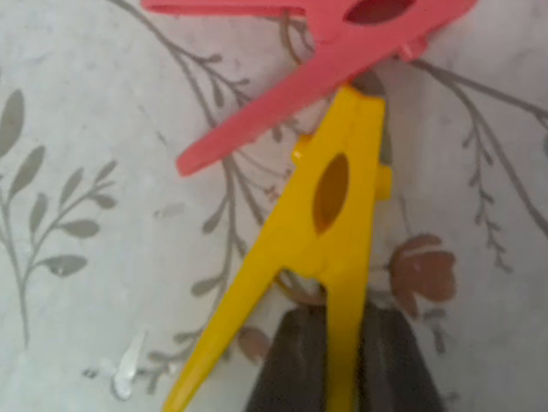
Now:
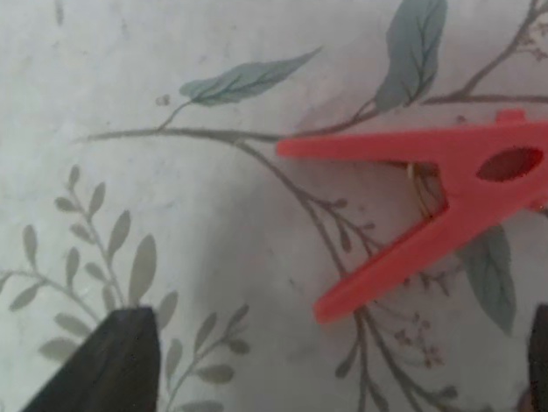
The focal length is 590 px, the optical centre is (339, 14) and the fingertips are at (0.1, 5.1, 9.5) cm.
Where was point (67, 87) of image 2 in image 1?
out of view
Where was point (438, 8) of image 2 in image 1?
out of view
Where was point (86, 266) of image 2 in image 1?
out of view
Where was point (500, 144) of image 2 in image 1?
out of view
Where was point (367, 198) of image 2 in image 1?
[242, 53]
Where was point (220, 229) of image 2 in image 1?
[90, 84]
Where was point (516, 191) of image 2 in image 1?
[385, 35]
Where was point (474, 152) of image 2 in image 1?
out of view
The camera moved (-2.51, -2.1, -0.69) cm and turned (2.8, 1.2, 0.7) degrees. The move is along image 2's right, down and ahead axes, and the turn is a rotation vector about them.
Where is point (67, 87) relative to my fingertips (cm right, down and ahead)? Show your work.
Match in image 1: out of view, so can't triangulate
Depth by eye ≈ 12.2 cm
Right of the camera = (x − centre x) × depth ÷ focal length = (67 − 339) × 12.2 ÷ 590 = -5.6 cm
Down from the camera = (y − centre y) × depth ÷ focal length = (87 − 14) × 12.2 ÷ 590 = 1.5 cm
From the fingertips = (right, down, depth) − fingertips = (-5.6, 1.5, 12.2) − (0.1, 5.1, 9.5) = (-5.7, -3.6, 2.7) cm
If I closed now, would that point be between the fingertips? no
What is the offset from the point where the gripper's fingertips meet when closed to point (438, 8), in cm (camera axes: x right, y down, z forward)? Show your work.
Match in image 1: out of view, so can't triangulate
Depth by eye ≈ 12.0 cm
Right of the camera = (x − centre x) × depth ÷ focal length = (438 − 339) × 12.0 ÷ 590 = 2.0 cm
Down from the camera = (y − centre y) × depth ÷ focal length = (8 − 14) × 12.0 ÷ 590 = -0.1 cm
From the fingertips = (right, down, depth) − fingertips = (2.0, -0.1, 12.0) − (0.1, 5.1, 9.5) = (1.9, -5.2, 2.5) cm
If I closed now, would that point be between the fingertips? no
